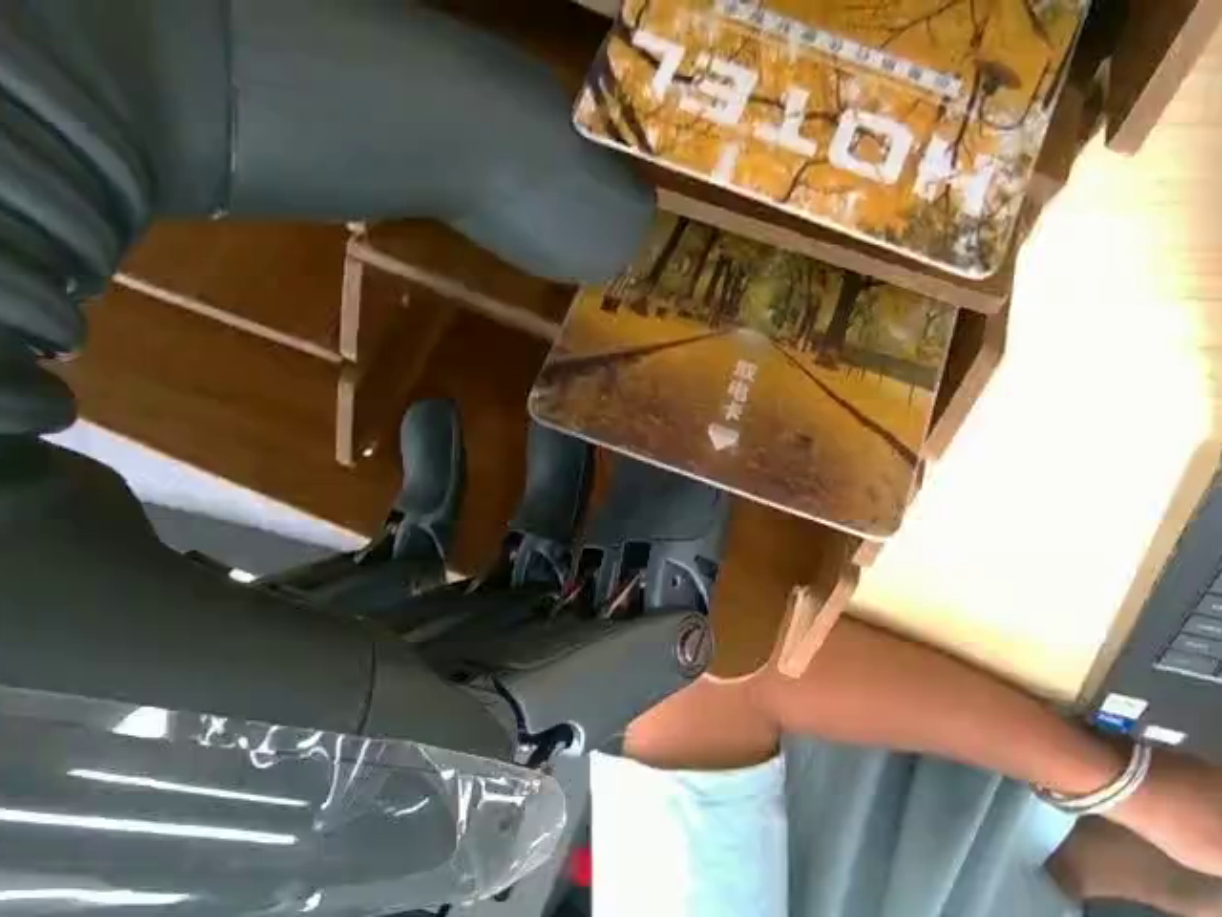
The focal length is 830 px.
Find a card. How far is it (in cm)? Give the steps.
Location: (741, 363)
Endpoints: (573, 307), (927, 428)
Apparent span = sqrt((927 - 573)^2 + (428 - 307)^2) = 374 px
True span: about 5.6 cm
Depth = focal length * true span / apparent span = 830 * 5.6 / 374 = 12.4 cm
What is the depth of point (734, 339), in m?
0.13
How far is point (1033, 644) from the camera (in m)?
0.41
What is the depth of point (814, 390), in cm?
12.4
